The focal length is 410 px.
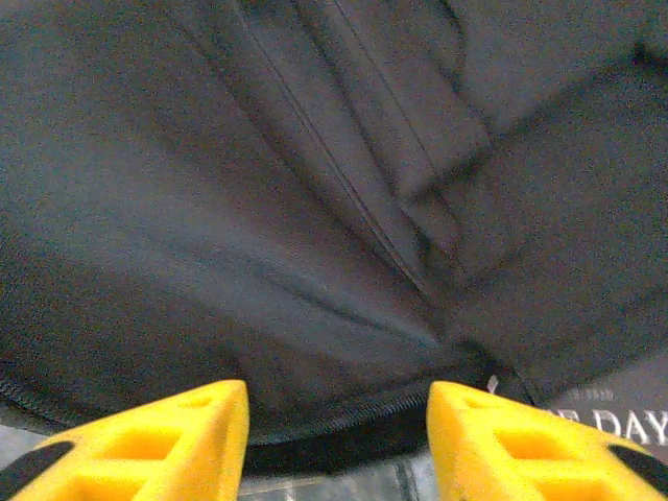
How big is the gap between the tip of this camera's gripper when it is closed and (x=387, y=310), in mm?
98

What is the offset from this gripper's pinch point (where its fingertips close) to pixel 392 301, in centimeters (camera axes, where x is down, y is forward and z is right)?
(-1.0, 9.5, 2.5)

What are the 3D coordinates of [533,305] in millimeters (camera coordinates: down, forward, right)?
(24, 170, 82)

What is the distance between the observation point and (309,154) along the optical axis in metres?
0.20

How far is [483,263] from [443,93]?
0.08 meters

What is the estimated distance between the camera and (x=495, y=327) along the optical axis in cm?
17.0

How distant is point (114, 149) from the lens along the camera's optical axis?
20.1 cm

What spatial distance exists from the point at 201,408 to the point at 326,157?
143 mm

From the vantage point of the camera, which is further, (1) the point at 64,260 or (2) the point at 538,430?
(1) the point at 64,260

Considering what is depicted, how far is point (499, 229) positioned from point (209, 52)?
0.545 feet

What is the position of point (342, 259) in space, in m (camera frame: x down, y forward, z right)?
(0.006, 0.193, 0.002)

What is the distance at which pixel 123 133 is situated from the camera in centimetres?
20.3

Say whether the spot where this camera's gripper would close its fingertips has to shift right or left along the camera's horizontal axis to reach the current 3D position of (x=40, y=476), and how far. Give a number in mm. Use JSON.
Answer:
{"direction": "left", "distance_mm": 42}

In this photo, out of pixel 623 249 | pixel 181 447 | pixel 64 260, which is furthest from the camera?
pixel 64 260

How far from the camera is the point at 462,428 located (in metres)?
0.07

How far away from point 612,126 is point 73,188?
9.84 inches

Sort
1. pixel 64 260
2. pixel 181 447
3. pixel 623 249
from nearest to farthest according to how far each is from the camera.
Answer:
1. pixel 181 447
2. pixel 623 249
3. pixel 64 260

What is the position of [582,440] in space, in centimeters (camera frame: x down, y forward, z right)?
(3.1, 6.5, 3.9)

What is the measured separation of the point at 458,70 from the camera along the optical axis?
17.9cm

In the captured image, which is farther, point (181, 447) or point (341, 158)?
point (341, 158)

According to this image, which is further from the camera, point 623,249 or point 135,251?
point 135,251

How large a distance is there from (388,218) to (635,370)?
6.53 inches

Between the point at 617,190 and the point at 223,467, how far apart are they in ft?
0.60

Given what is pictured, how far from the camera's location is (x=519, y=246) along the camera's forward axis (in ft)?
0.57

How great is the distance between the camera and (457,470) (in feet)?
0.24

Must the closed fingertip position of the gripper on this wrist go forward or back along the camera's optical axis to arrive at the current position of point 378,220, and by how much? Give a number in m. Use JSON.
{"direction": "forward", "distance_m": 0.092}

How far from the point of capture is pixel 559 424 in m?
0.07
